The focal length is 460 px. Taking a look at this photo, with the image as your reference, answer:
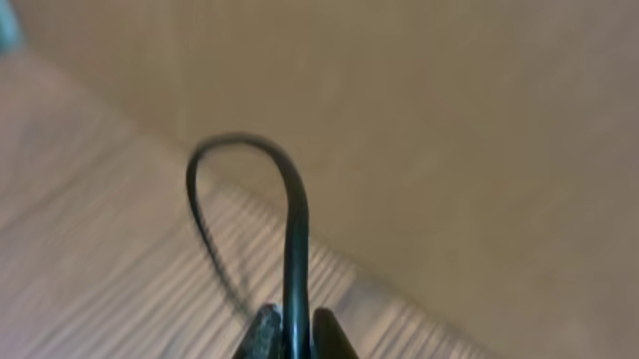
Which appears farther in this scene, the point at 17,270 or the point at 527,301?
the point at 17,270

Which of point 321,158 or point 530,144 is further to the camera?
point 321,158

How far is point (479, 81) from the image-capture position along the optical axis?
6.76 inches

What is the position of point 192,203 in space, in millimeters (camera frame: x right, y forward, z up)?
(-91, 327, -17)

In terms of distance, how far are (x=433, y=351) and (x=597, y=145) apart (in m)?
0.168

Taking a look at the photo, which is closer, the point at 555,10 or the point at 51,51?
the point at 555,10

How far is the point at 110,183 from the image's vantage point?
330 millimetres

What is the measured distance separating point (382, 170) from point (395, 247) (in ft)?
0.189

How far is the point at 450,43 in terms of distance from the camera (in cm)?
16.8

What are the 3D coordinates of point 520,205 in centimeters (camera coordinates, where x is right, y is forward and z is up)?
(8.6, 20.0, -1.1)

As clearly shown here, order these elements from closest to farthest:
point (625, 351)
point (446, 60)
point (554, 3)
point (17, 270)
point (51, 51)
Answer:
point (554, 3)
point (446, 60)
point (625, 351)
point (17, 270)
point (51, 51)

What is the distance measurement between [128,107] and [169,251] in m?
0.127

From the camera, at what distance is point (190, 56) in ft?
0.862

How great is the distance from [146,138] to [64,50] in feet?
0.314

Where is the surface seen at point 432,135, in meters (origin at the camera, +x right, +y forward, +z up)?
(0.049, 0.202, 0.019)

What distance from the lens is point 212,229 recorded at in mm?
317

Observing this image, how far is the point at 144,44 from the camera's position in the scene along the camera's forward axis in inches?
11.16

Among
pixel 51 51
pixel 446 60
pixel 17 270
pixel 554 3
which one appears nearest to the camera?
pixel 554 3

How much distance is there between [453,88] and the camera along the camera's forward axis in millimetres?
180

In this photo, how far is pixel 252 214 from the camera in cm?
32.7

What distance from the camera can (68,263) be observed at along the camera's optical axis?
29.1cm

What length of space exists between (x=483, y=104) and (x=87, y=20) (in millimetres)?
267

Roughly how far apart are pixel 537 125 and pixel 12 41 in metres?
0.437
